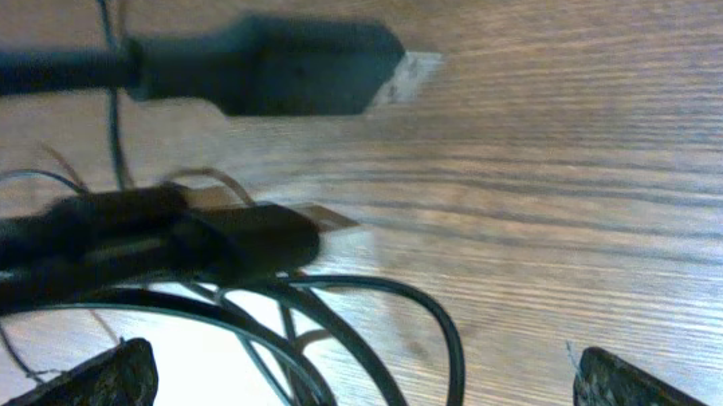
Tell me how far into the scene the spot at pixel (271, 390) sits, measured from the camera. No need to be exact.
It's roughly 241 millimeters from the lens.
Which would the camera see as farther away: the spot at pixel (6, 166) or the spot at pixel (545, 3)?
The spot at pixel (6, 166) is more distant.
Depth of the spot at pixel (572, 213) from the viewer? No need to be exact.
I'd estimate 152 millimeters.
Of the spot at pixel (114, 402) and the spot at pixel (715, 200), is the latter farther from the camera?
yes
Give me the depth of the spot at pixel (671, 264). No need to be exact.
143 millimeters from the camera.
